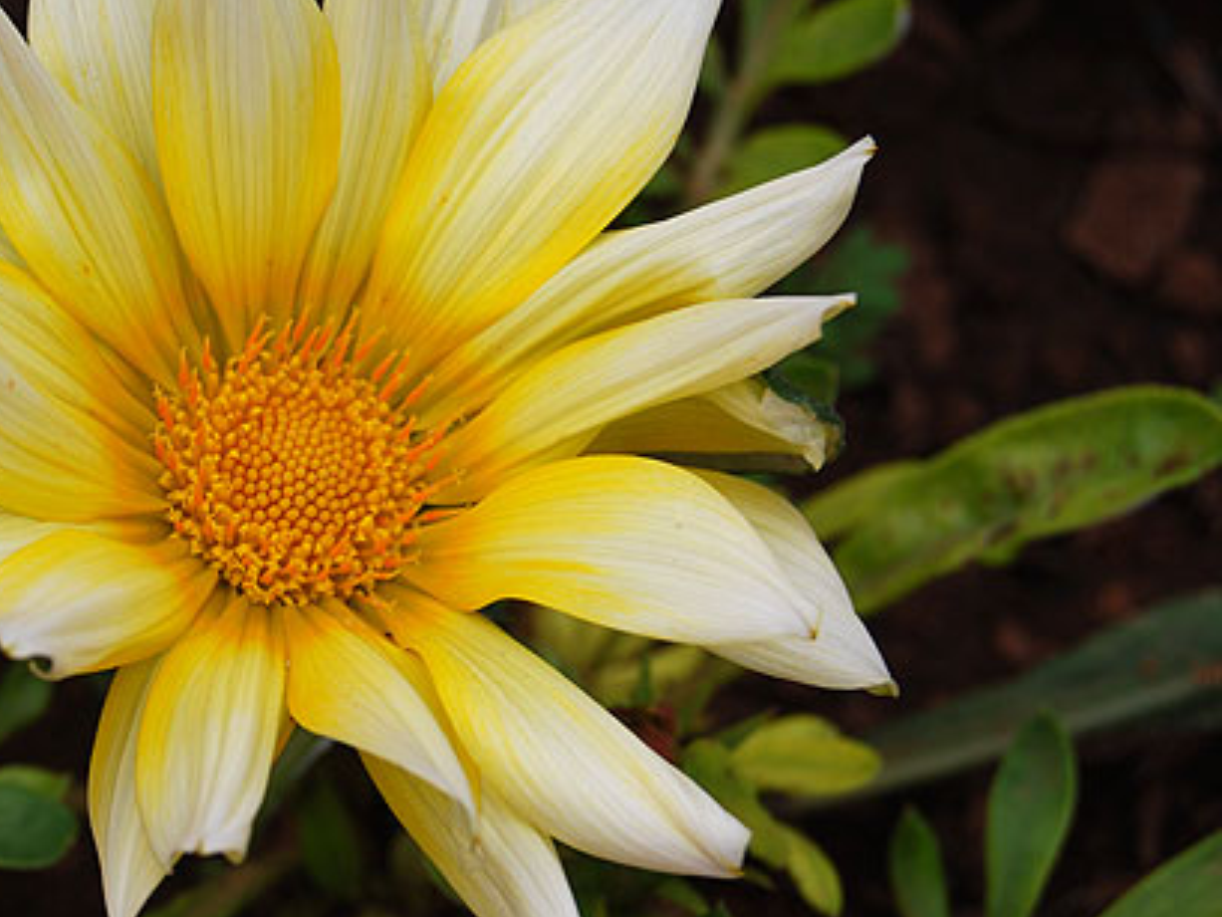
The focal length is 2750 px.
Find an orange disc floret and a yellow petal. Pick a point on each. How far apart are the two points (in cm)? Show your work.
Orange disc floret: at (294, 464), depth: about 19.9 cm
Yellow petal: at (366, 106), depth: about 19.2 cm
Gap in the image plane: about 2.6 cm
Depth gap = 19.9 - 19.2 = 0.7 cm
Distance = sqrt(gap in the image plane^2 + depth gap^2) = sqrt(2.6^2 + 0.7^2) = 2.7 cm
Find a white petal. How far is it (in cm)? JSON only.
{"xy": [243, 106], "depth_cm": 18.7}
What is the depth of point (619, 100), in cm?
18.9
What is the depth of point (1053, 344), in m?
0.290
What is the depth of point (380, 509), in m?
0.199
